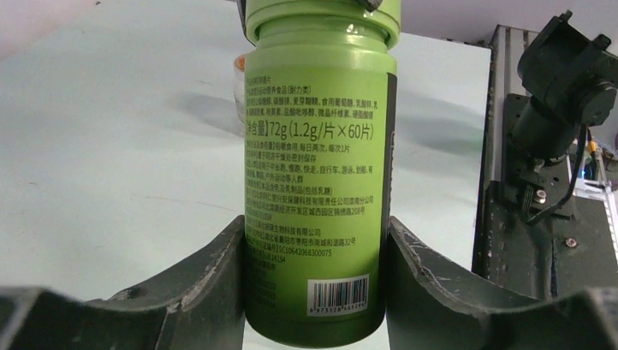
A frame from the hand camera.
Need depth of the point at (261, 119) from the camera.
About 10.8 centimetres from the camera.
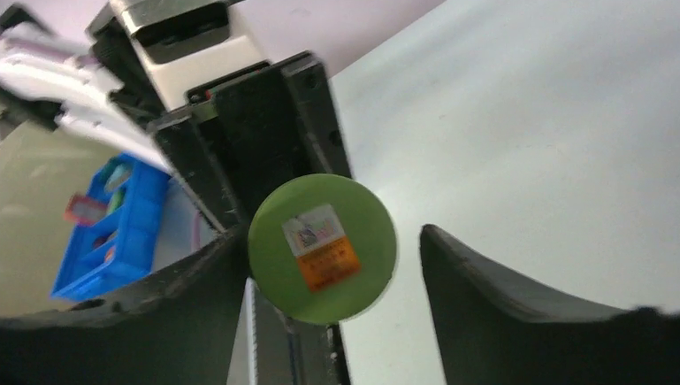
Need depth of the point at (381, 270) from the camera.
About 12.4 centimetres from the camera.
